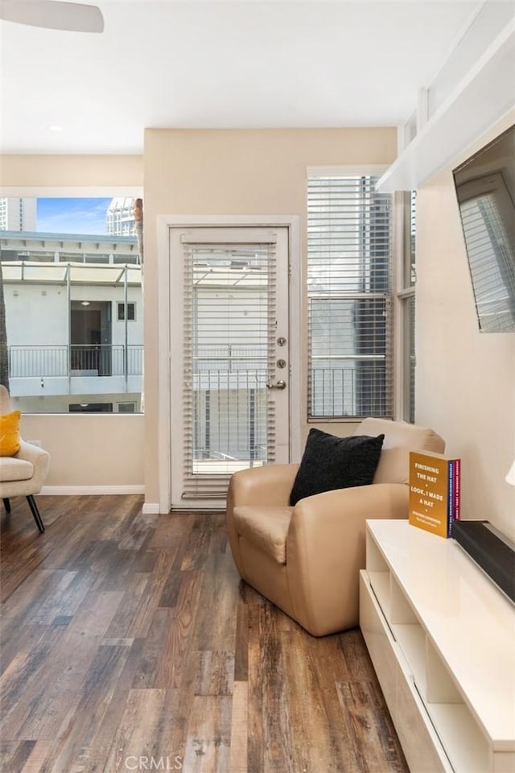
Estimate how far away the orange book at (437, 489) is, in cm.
215.0
